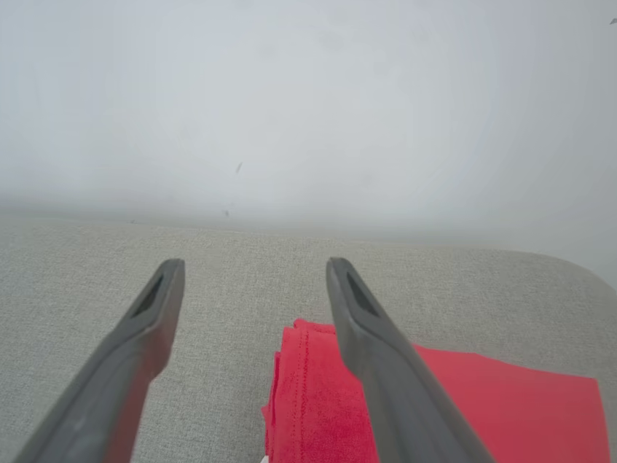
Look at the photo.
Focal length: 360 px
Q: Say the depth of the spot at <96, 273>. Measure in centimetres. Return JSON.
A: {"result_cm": 34.2}
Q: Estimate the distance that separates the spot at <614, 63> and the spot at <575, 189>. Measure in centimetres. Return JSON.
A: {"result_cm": 15.4}
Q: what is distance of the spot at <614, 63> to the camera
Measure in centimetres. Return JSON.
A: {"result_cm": 36.7}
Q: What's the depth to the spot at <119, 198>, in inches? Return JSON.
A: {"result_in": 22.0}
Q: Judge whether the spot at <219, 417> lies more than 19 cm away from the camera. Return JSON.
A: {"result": true}
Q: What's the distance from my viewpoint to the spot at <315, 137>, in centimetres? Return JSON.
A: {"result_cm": 45.3}
